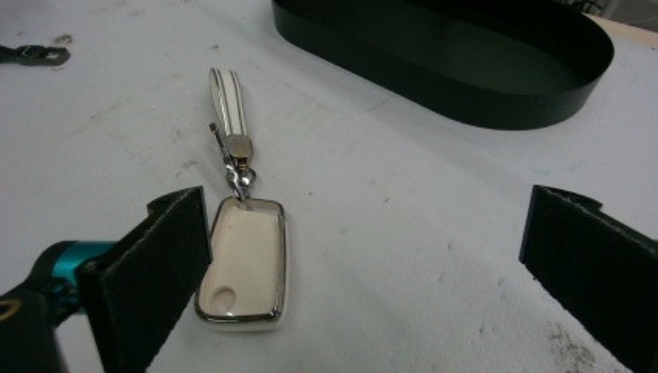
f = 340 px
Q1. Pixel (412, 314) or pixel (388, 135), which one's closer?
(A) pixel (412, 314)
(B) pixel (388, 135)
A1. (A) pixel (412, 314)

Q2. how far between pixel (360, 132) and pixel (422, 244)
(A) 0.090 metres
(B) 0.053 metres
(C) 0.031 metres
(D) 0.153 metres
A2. (A) 0.090 metres

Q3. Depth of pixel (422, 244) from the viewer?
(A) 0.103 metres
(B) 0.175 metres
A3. (B) 0.175 metres

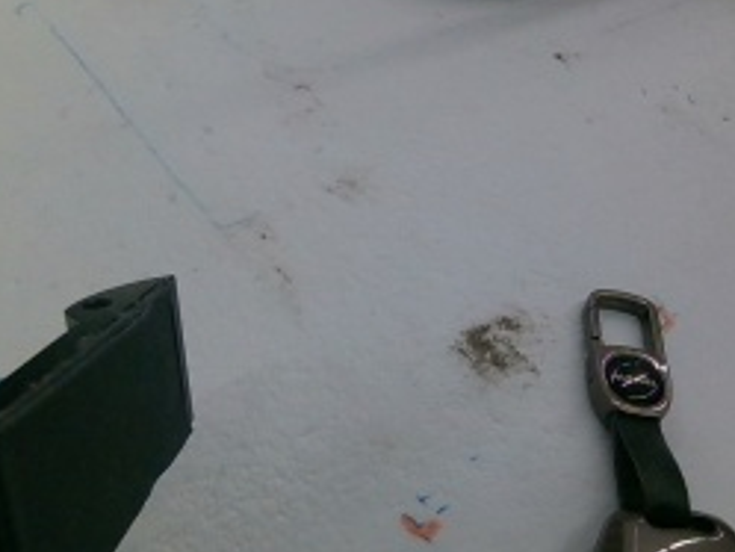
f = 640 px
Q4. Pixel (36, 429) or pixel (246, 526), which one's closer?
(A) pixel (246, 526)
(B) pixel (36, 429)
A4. (B) pixel (36, 429)

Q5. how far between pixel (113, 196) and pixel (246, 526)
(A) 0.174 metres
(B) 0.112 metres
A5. (B) 0.112 metres

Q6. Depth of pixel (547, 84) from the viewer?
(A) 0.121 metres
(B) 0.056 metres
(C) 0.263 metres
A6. (C) 0.263 metres

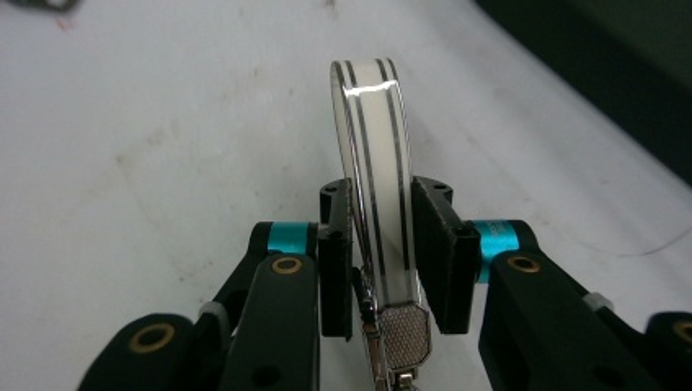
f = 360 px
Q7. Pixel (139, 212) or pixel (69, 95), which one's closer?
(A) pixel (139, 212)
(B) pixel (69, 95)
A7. (A) pixel (139, 212)

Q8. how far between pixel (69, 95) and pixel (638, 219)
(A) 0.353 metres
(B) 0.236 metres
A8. (B) 0.236 metres

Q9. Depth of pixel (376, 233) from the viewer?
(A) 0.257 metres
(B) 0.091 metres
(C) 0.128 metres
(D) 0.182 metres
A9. (B) 0.091 metres

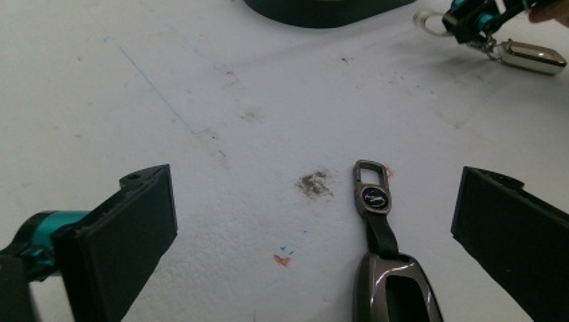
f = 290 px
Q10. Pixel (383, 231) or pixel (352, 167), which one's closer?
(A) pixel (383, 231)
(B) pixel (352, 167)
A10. (A) pixel (383, 231)

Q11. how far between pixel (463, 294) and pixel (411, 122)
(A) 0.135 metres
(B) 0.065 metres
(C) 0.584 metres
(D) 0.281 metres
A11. (A) 0.135 metres

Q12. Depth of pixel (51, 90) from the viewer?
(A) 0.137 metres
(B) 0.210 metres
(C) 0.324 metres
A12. (B) 0.210 metres

